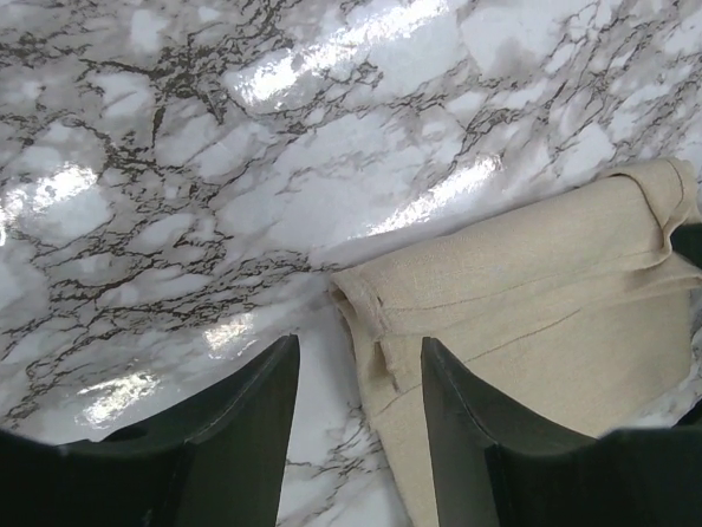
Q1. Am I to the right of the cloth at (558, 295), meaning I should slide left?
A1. No.

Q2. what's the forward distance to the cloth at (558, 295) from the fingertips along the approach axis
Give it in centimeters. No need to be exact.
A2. About 9 centimeters along the axis.

